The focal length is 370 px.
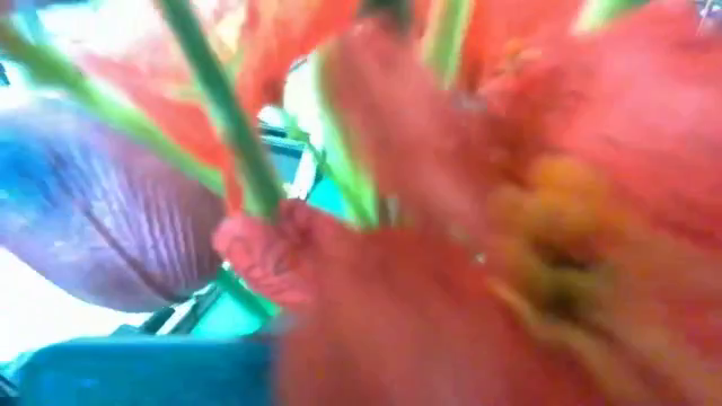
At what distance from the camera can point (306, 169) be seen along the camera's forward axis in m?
0.60

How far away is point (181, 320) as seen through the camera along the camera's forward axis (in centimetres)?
37.8

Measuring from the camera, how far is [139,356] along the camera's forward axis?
0.113ft

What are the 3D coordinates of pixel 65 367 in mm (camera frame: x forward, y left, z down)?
(34, 28, 16)

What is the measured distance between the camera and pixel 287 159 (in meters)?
0.63

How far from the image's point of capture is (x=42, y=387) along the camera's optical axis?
0.115 feet

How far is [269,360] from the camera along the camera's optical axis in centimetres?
3.3

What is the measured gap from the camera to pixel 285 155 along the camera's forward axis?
64.2cm

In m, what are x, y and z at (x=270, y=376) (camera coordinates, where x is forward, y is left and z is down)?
(0.034, 0.008, 0.016)

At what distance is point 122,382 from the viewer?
3.5 centimetres

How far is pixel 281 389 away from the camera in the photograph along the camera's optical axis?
1.37 inches
